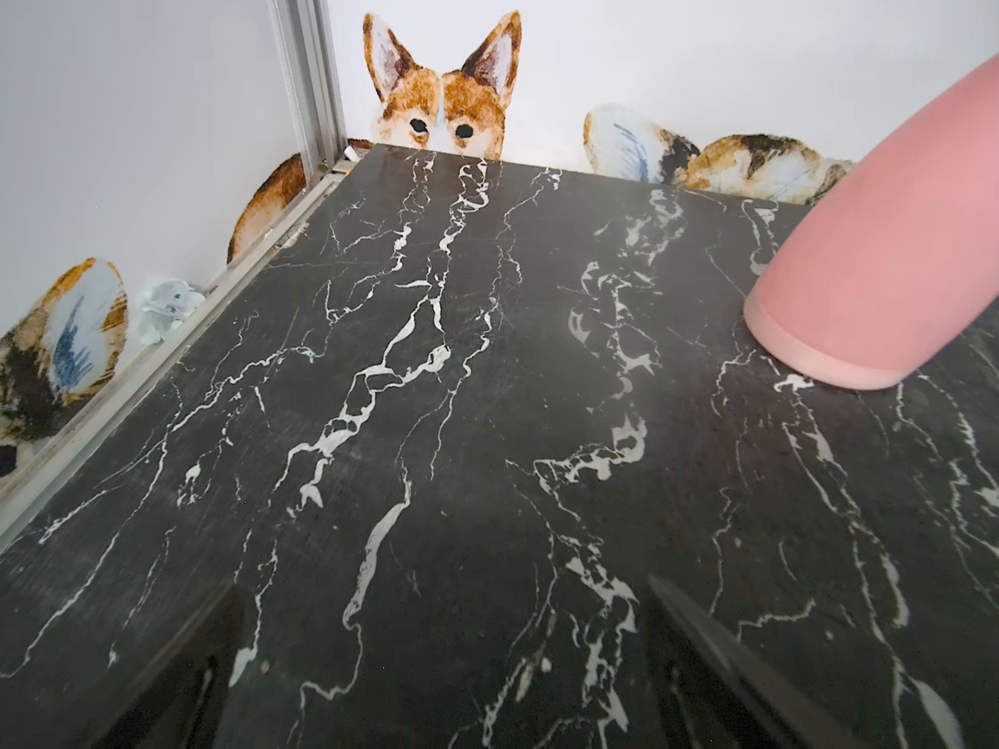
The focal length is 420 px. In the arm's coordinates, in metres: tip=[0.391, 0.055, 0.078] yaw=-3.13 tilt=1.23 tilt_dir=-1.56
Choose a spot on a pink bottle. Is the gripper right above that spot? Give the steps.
Pink bottle: pixel (931, 225)
Going straight down, the gripper lands at: (441, 666)
Error right in the picture ≈ 0.198 m
Error up in the picture ≈ 0.126 m
Picture right, in the arm's axes = (cos(yaw), sin(yaw)) = (cos(-3.13), sin(-3.13)) = (-1.000, -0.012)
Picture up, in the arm's axes = (-sin(yaw), cos(yaw)) = (0.012, -1.000)
Move = error right × picture right + error up × picture up = 0.198 × (-1.000, -0.012) + 0.126 × (0.012, -1.000) = (-0.196, -0.128) m
Goal = tip + move = (0.391, 0.055) + (-0.196, -0.128) = (0.195, -0.073) m
Distance to move = √((-0.196)² + (-0.128)²) = 0.234 m
Lined up (within 0.02 m)? 0.234 ≥ 0.02, so no
